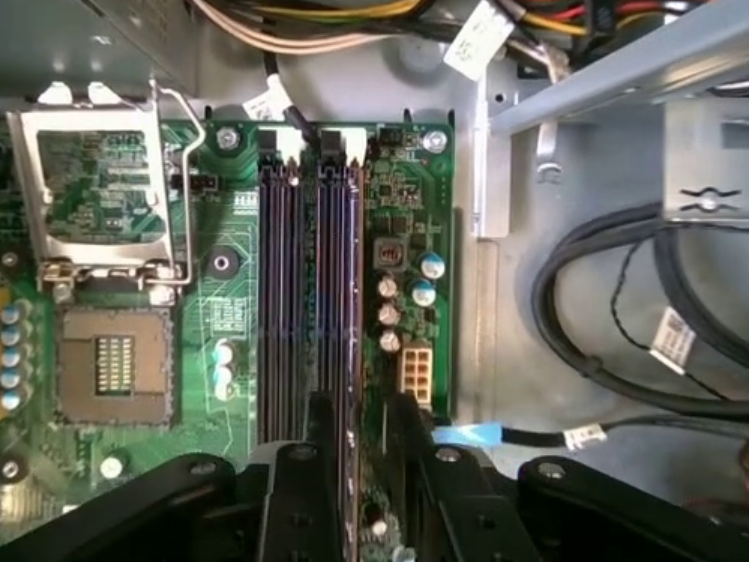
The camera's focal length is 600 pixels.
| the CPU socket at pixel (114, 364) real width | 4.0 cm |
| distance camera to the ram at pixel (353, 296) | 19.5 cm |
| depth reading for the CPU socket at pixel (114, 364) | 20.7 cm |
